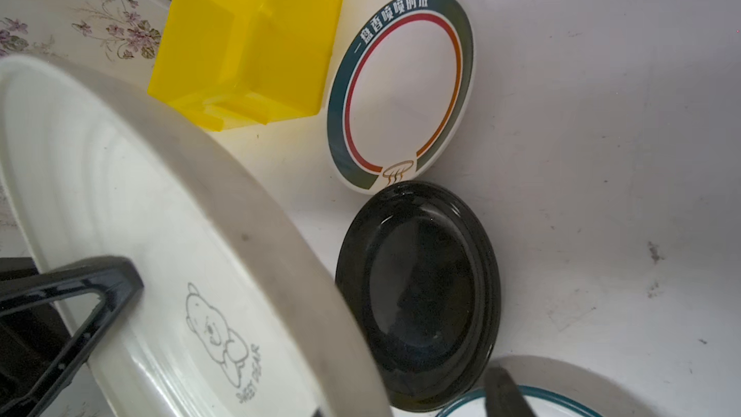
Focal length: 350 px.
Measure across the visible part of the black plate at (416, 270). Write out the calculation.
Real span ≈ 14.5 cm
Edge pixels: (380, 191), (470, 387)
Span in the image = sqrt((470 - 380)^2 + (387 - 191)^2) = 216 px
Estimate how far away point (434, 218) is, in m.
0.26
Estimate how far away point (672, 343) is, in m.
0.17
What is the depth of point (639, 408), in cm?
17.3
